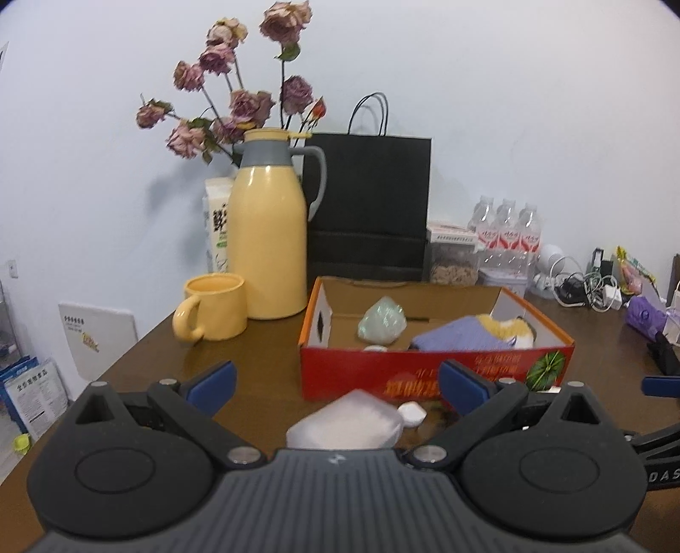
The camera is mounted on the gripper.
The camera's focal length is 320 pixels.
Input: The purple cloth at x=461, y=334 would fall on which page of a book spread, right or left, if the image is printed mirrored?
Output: left
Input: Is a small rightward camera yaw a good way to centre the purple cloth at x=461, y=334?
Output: yes
